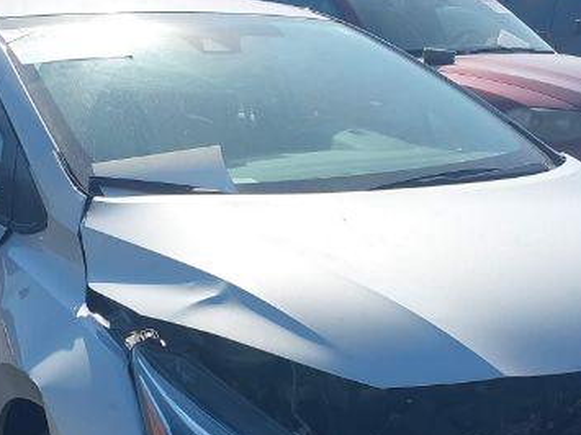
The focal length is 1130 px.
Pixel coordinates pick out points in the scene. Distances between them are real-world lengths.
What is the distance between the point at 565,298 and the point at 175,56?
1.55 m

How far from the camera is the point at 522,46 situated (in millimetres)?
8440

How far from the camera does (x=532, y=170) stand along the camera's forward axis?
343 cm

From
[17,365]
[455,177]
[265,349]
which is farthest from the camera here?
[455,177]

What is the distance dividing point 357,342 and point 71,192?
90cm

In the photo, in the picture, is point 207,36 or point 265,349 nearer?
point 265,349

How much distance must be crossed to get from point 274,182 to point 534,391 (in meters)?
0.95

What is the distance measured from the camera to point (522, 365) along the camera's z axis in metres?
2.19

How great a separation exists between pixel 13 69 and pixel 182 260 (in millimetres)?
985

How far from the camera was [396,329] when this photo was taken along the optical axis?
7.28ft

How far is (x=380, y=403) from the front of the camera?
2374 millimetres

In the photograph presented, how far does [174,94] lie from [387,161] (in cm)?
65

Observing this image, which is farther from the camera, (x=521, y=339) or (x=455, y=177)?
(x=455, y=177)

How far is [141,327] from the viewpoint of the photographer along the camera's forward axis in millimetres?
2363

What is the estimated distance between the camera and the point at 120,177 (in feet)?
9.23

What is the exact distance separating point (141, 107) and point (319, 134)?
557 mm

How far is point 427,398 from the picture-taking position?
7.79 ft

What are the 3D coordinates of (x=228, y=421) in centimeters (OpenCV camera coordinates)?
(-12, 39, 214)

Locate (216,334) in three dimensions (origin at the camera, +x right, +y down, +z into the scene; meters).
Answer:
(-0.15, 0.23, 2.23)

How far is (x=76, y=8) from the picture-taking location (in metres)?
3.58

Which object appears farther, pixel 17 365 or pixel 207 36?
pixel 207 36

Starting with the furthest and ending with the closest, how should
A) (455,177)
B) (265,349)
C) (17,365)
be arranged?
(455,177), (17,365), (265,349)

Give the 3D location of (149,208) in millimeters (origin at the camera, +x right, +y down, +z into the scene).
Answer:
(-336, -21, 2693)
